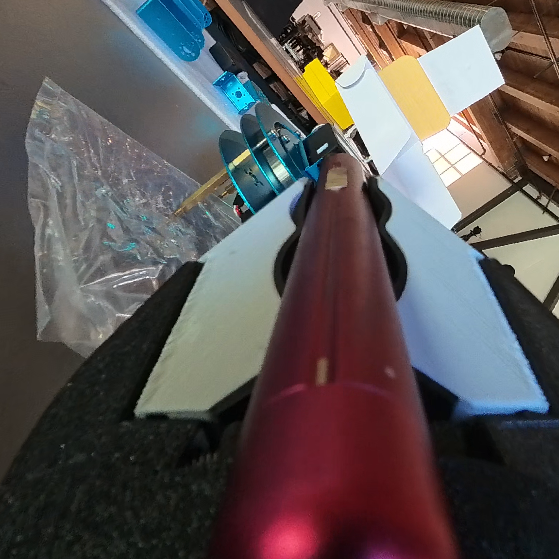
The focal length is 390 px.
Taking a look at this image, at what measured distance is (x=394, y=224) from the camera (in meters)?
0.10

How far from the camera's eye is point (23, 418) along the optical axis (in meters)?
0.13

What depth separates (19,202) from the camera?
0.533ft

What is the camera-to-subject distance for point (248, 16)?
1256 millimetres

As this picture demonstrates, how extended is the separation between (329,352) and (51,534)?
4.1 centimetres

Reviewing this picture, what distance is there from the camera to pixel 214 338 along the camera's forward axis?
8.0cm

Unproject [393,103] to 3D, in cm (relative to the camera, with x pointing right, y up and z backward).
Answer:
(20.9, 32.3, -64.3)

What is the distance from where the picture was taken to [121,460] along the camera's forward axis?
0.217ft

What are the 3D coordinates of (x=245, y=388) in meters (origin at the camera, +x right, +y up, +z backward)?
(-0.004, -0.017, -0.071)

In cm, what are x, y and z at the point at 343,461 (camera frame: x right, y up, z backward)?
(0.8, -2.0, -4.8)

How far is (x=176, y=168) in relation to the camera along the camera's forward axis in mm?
265

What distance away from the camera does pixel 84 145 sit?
8.13 inches

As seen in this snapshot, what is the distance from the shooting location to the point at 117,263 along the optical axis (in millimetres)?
180

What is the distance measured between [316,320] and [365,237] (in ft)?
0.10
